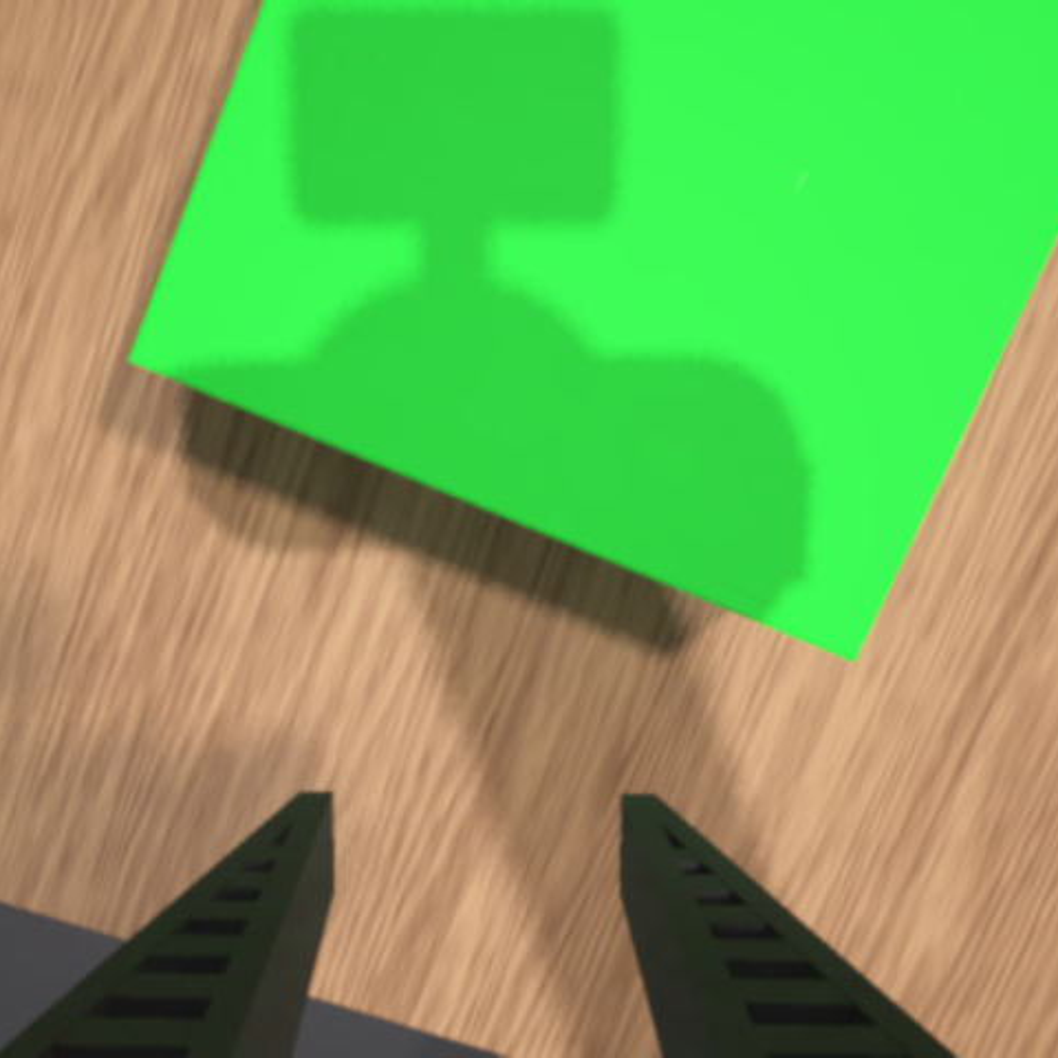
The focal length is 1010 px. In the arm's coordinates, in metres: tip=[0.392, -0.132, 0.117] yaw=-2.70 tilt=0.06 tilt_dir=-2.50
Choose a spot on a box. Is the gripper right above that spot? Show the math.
Box: pixel (646, 261)
Spot straight below the gripper: (445, 604)
Offset right in the image ~ 0.039 m
Offset up in the image ~ 0.085 m
Image right, in the arm's axes = (cos(yaw), sin(yaw)) = (cos(-2.70), sin(-2.70)) = (-0.904, -0.427)
Image up, in the arm's axes = (-sin(yaw), cos(yaw)) = (0.427, -0.904)
Move = offset right * image right + offset up * image up = 0.039 * (-0.904, -0.427) + 0.085 * (0.427, -0.904) = (0.001, -0.093) m
Target = tip + move = (0.392, -0.132) + (0.001, -0.093) = (0.393, -0.225) m
Distance to move = sqrt(0.001**2 + (-0.093)**2) = 0.093 m
Lined up (within 0.02 m)? 0.093 >= 0.02, so no
